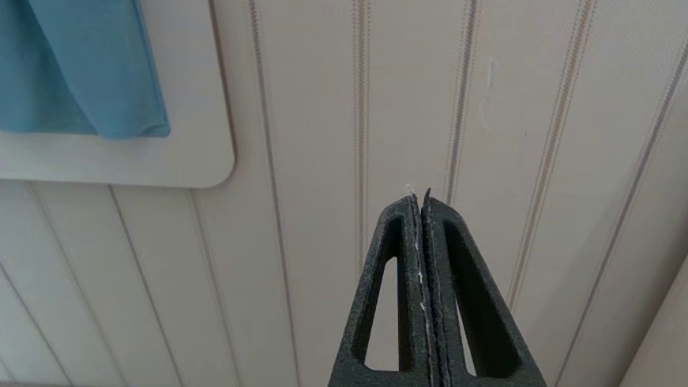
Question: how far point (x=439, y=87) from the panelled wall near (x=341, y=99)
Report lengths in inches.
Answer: 4.7 in

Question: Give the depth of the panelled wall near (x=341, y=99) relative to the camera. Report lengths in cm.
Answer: 63.9 cm

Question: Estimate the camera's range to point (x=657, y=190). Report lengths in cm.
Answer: 66.3 cm

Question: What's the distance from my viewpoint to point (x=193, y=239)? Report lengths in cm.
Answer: 79.1 cm

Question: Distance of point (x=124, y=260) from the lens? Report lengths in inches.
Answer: 32.6 in

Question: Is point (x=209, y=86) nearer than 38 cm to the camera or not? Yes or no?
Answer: no

